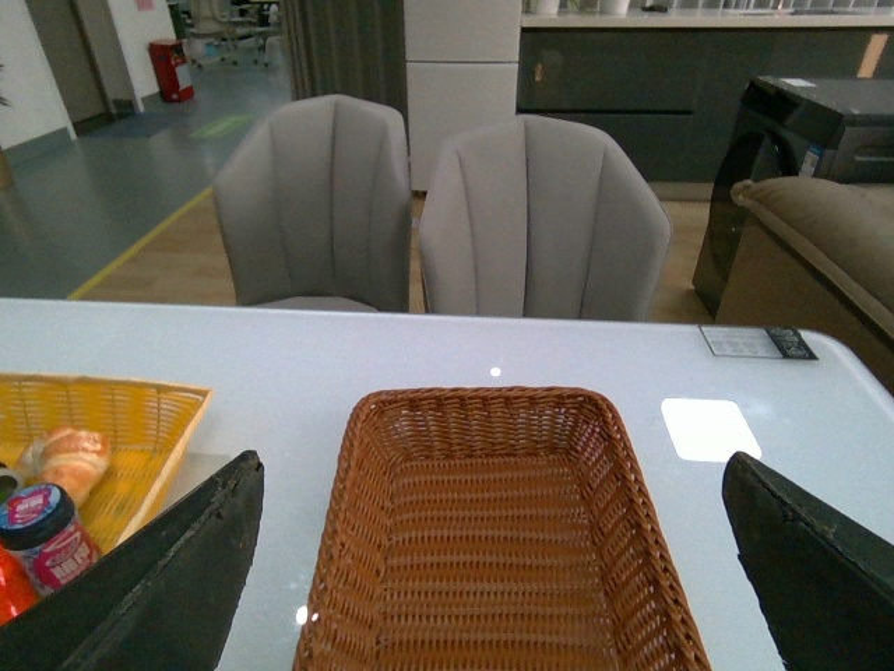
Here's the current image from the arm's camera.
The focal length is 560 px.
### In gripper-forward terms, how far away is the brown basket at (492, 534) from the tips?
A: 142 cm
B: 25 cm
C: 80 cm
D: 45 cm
B

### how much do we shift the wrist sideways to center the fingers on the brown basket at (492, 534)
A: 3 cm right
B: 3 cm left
A

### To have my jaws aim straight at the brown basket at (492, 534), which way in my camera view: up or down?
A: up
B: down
B

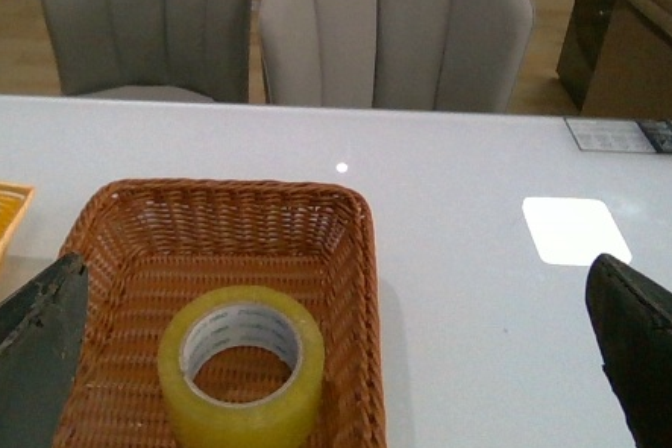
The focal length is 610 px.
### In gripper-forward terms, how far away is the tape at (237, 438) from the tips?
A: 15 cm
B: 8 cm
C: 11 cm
A

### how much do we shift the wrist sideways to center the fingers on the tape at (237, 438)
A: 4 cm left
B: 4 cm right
A

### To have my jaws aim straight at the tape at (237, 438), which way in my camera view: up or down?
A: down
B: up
A

